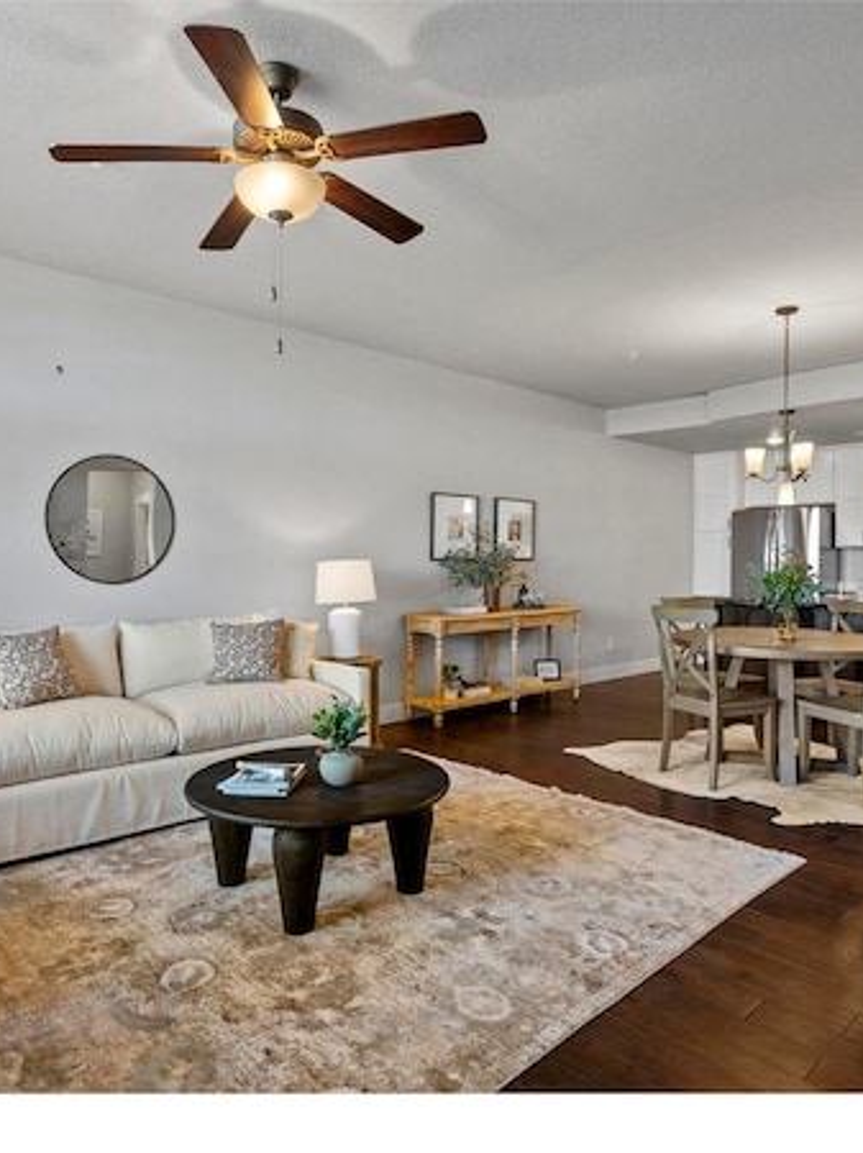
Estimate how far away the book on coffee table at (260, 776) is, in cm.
273.8
